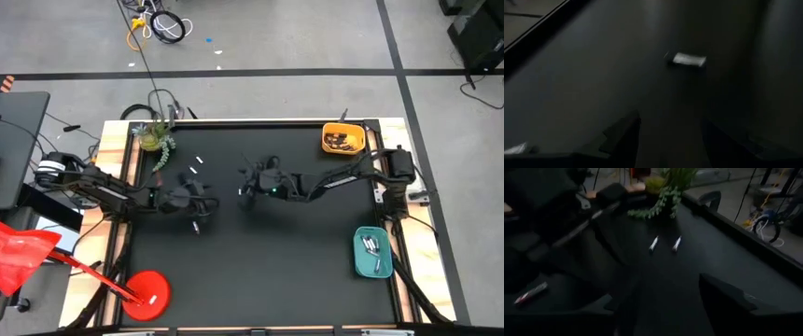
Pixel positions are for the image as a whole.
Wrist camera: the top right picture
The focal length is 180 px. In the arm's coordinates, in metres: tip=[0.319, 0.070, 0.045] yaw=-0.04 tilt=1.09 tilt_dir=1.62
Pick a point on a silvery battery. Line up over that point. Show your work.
Silvery battery: at (688, 59)
Where the gripper would land: (673, 149)
Gap right in the picture ≈ 0.026 m
Gap up in the picture ≈ 0.100 m
Picture right, in the arm's axes = (cos(yaw), sin(yaw)) = (cos(-0.04), sin(-0.04)) = (0.999, -0.040)
Picture up, in the arm's axes = (-sin(yaw), cos(yaw)) = (0.040, 0.999)
Move = gap right × picture right + gap up × picture up = 0.026 × (0.999, -0.040) + 0.100 × (0.040, 0.999) = (0.030, 0.099) m
Goal = tip + move = (0.319, 0.070) + (0.030, 0.099) = (0.349, 0.169) m
Distance to move = √(0.030² + 0.099²) = 0.103 m
Lined up to begin with (within 0.02 m)? 0.103 ≥ 0.02, so no
